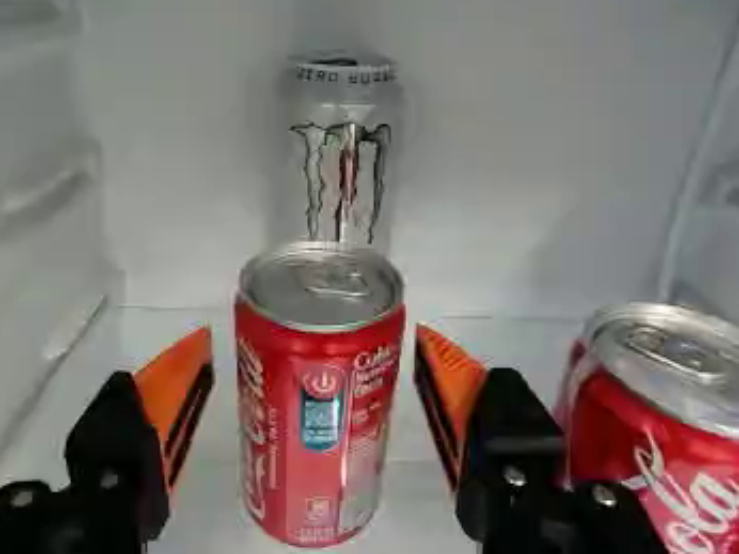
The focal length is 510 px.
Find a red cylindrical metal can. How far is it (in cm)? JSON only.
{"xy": [319, 304], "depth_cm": 15.6}
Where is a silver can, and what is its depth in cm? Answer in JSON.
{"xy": [338, 101], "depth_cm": 23.1}
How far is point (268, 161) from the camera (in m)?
0.310
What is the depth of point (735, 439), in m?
0.116
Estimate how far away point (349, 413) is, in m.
0.160
